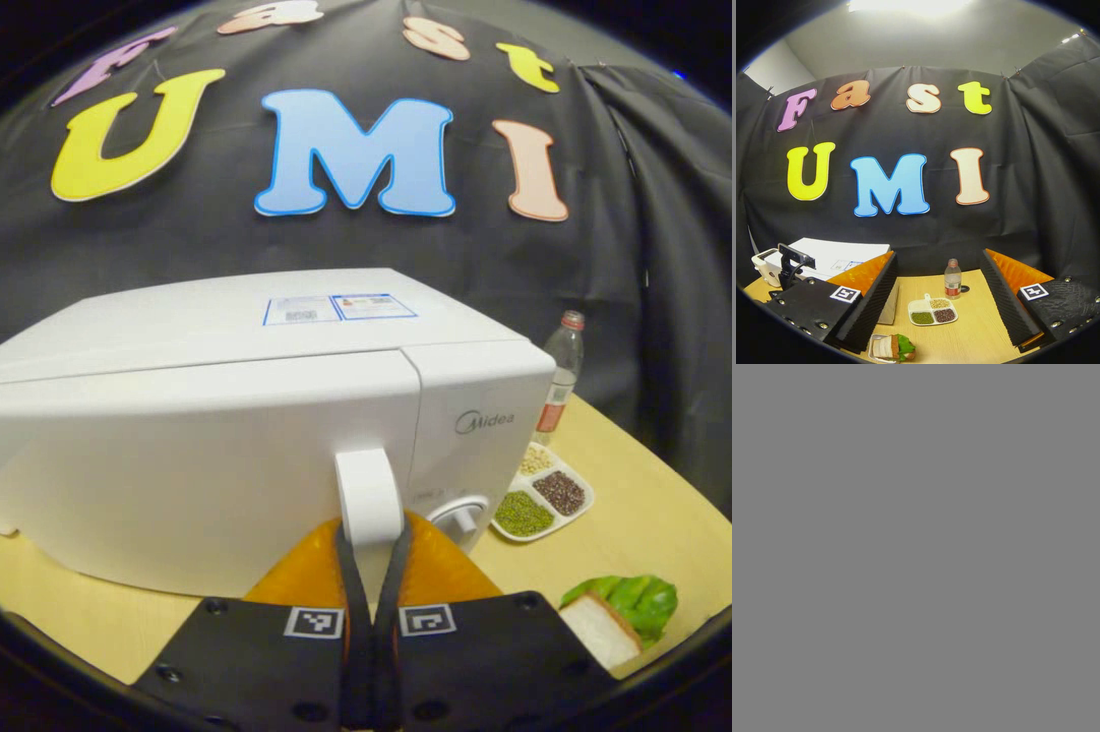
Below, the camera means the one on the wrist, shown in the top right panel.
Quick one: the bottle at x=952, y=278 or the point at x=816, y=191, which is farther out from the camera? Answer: The point at x=816, y=191 is more distant.
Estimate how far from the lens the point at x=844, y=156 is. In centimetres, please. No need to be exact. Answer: 69 cm from the camera.
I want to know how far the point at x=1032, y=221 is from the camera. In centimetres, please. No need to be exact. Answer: The point at x=1032, y=221 sits about 62 cm away.
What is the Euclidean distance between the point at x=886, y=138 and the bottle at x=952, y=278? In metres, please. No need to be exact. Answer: Best guess: 0.70 m.
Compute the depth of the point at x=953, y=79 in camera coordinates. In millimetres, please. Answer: About 763 mm.
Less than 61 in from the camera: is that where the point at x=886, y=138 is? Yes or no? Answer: Yes
